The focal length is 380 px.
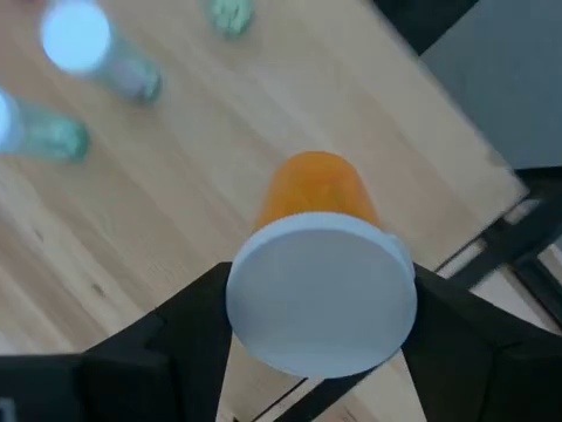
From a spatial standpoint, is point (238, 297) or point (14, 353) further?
point (14, 353)

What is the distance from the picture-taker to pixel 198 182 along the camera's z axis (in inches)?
7.94

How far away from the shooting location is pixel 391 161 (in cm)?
20.0

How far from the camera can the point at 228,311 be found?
9.1cm

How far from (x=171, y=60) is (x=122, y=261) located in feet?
0.364

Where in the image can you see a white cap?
(321,276)

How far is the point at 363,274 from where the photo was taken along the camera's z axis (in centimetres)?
8.5

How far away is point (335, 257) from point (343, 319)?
0.016 meters

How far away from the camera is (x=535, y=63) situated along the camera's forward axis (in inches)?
47.24

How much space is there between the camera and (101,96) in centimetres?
19.9

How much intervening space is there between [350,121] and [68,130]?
0.474 ft

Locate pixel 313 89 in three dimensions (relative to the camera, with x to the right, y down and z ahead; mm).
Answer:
(17, -63, 198)

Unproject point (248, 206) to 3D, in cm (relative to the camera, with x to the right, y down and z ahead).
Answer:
(-1.7, -0.2, 20.2)

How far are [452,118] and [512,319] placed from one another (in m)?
0.152

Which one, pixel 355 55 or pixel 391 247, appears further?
pixel 355 55

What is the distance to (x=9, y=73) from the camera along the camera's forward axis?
0.199 m

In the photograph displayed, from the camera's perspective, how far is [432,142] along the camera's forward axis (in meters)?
0.199

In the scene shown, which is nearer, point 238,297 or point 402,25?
point 238,297
